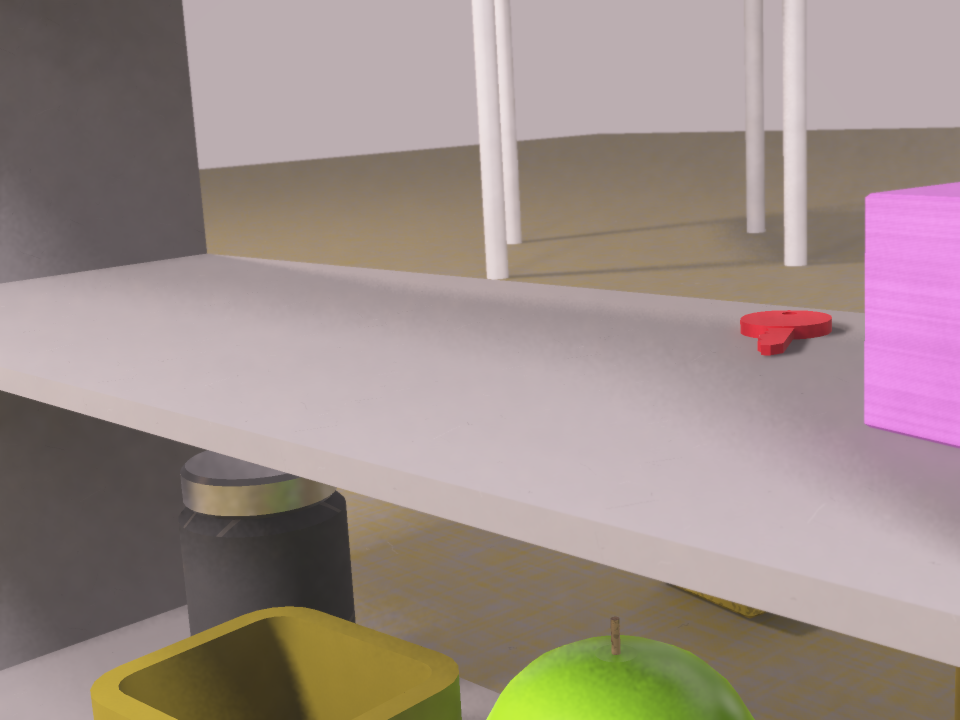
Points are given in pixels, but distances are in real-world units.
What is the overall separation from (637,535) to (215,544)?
29.2 cm

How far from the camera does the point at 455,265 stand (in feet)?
5.93

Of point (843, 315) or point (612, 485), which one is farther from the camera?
point (843, 315)

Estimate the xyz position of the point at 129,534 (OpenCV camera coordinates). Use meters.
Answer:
(-0.159, 0.079, 0.581)

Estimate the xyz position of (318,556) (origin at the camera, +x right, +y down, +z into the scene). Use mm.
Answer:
(-58, 71, 465)

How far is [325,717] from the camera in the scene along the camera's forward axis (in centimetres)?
42.2

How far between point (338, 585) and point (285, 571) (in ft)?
0.08

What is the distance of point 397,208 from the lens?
2.79 metres

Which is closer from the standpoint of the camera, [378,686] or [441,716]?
[441,716]

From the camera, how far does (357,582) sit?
0.64 meters

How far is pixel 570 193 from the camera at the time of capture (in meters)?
2.93

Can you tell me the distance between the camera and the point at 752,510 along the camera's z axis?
19.9cm

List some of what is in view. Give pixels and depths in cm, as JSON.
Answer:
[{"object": "key", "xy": [784, 328], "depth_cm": 32.5}]

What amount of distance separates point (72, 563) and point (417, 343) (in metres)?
0.28

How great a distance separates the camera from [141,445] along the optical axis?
1.905ft

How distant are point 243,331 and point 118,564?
9.43 inches

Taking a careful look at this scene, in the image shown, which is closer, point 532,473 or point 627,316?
point 532,473

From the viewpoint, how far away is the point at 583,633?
566 mm
